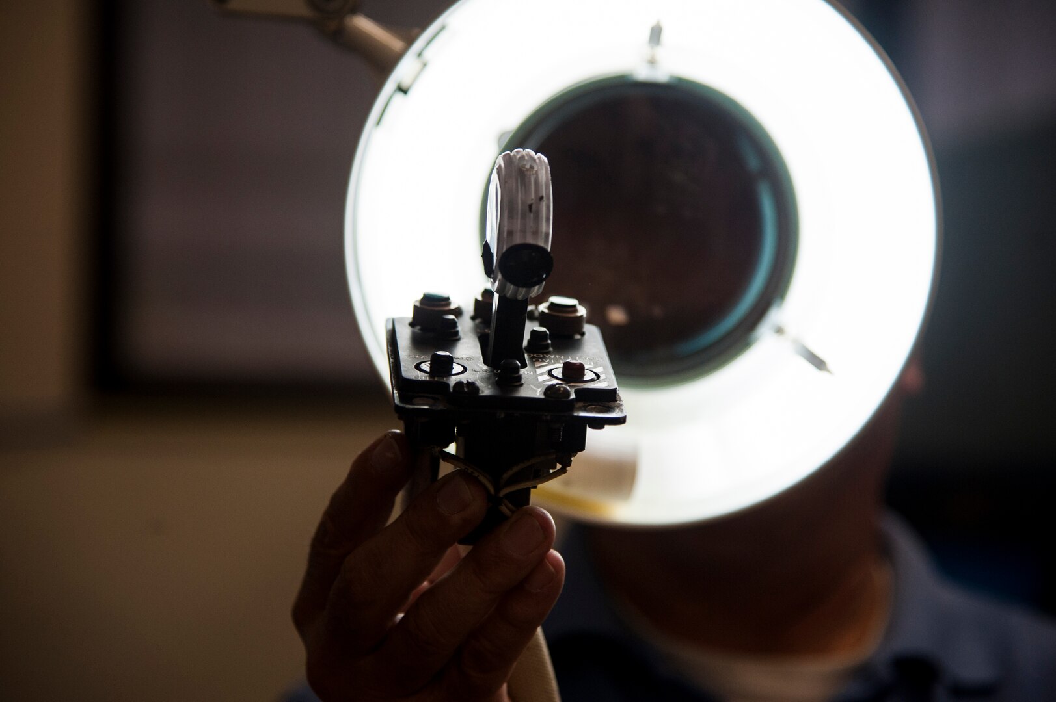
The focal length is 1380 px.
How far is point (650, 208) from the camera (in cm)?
56.1
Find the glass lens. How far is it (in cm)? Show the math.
Location: (664, 221)
Edge pixels: (611, 81), (719, 362)
Apparent size = √((719 - 611)² + (362 - 81)²) = 301 px
Physical size ≈ 12.2 cm
Distance = focal length × physical size / apparent size = 1380 × 12.2 / 301 = 55.9 cm
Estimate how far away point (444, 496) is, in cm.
46.9
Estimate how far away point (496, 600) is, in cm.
49.2
